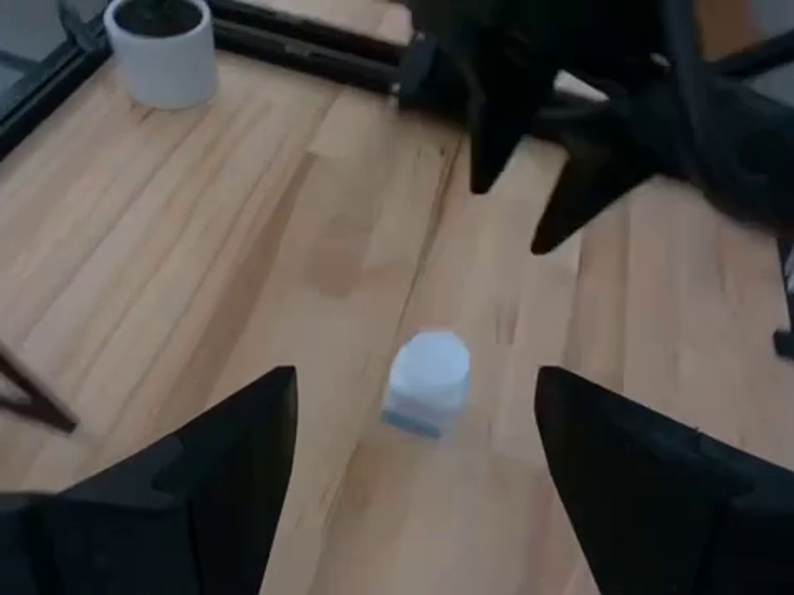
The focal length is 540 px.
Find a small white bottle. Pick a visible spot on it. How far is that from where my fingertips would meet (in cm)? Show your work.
Where the fingertips would meet: at (425, 396), depth ≈ 11.0 cm
Small white bottle: at (425, 399), depth ≈ 34.0 cm
Ahead = object depth − fingertip depth = 34.0 − 11.0 = 23.0 cm
Right of the fingertips ≈ 2.2 cm
Down from the fingertips ≈ 4.2 cm
Distance = √(ahead² + right² + down²) = √(23.0² + 2.2² + 4.2²) = 23.5 cm
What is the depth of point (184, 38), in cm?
48.9
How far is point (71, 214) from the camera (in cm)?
45.8
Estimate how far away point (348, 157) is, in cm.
53.2
